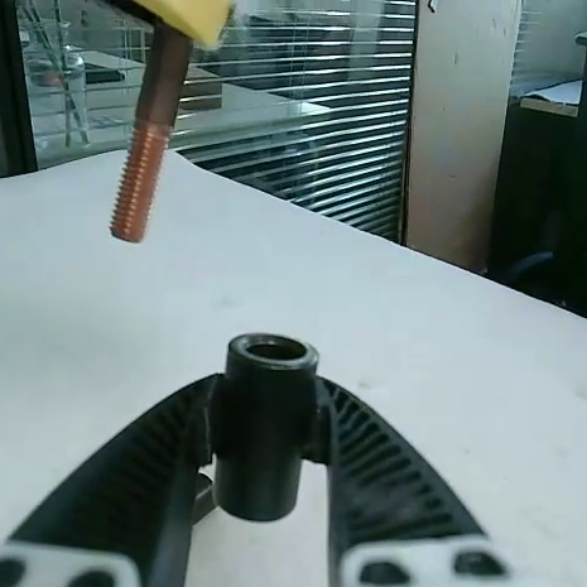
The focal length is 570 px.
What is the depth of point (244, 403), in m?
0.121
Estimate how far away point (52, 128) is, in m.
0.818
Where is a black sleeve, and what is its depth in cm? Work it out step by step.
Position in the image: (265, 422)
Endpoints: (237, 516), (284, 336)
Size in the image = √((284 - 237)² + (516 - 336)²) = 186 px
Physical size ≈ 4.2 cm
Distance from the camera = focal length · physical size / size in the image = 570 · 4.2 / 186 = 12.9 cm
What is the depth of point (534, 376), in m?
0.382
